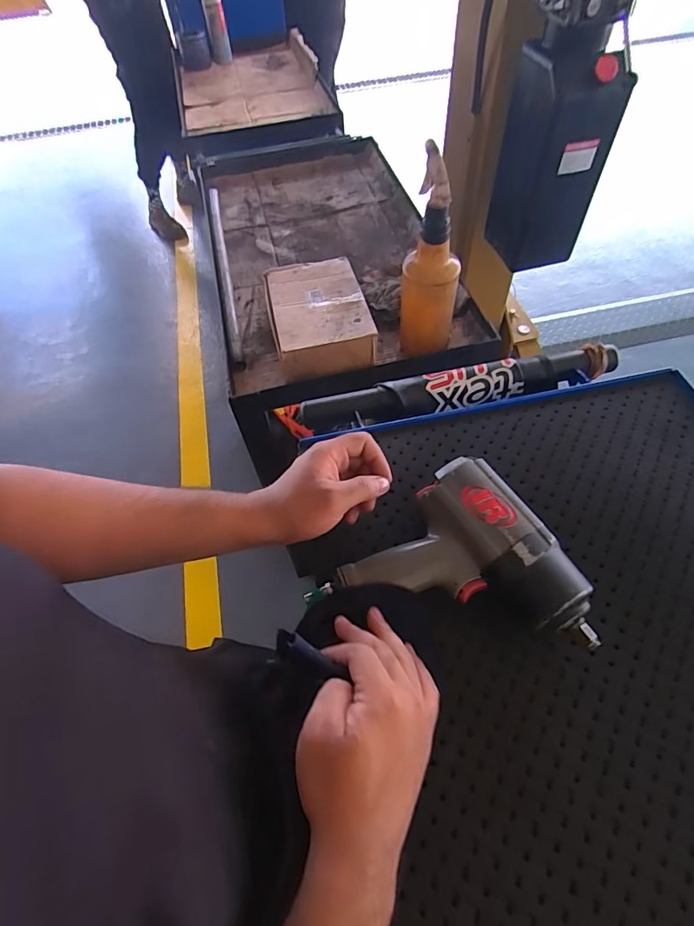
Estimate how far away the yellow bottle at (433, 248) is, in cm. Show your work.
Edges: (433, 139), (415, 356)
Actual size ≈ 33.0 cm
Size in pixels = √((433 - 415)² + (356 - 139)²) = 218 px
Focal length ≈ 470 px
Distance = focal length × actual size / size in pixels = 470 × 33.0 / 218 = 71.1 cm
